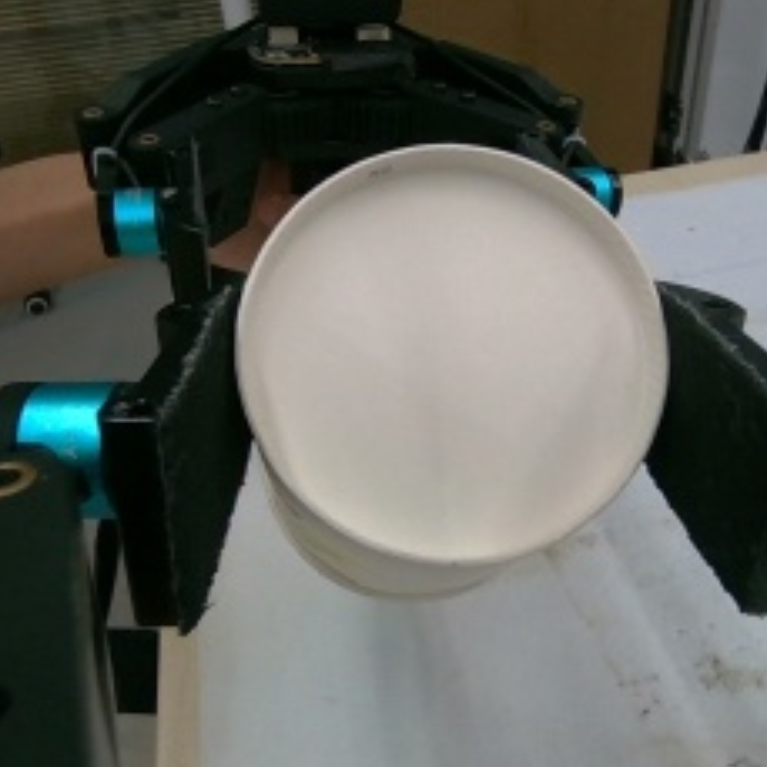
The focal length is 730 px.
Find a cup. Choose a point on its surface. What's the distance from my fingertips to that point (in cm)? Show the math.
Where the fingertips would meet: at (442, 420), depth ≈ 11.2 cm
Cup: at (453, 393), depth ≈ 9.4 cm
Ahead = object depth - fingertip depth = 9.4 - 11.2 = -1.8 cm
Right of the fingertips ≈ 0.0 cm
Down from the fingertips ≈ -0.4 cm
Straight-line distance = √(ahead² + right² + down²) = √((-1.8)² + 0.0² + (-0.4)²) = 1.8 cm
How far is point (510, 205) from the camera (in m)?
0.10
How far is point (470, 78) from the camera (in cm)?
21.1
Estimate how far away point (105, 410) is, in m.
0.07
